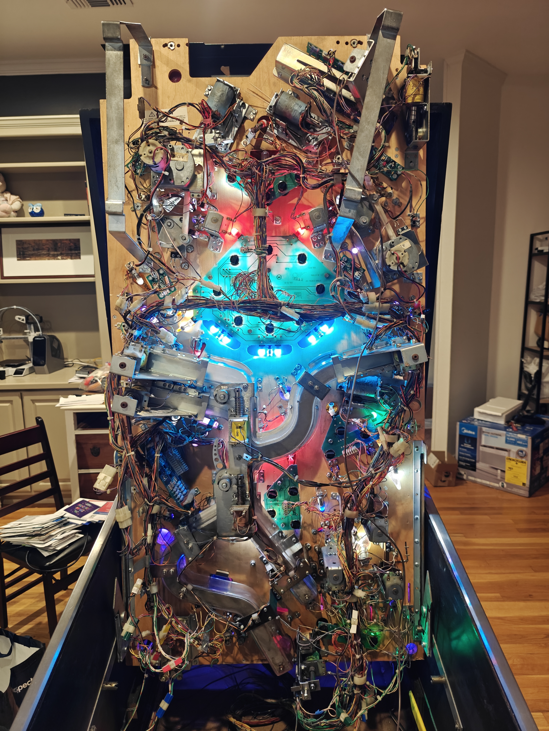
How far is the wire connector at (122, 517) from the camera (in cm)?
94.4
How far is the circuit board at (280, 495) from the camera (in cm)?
96.6
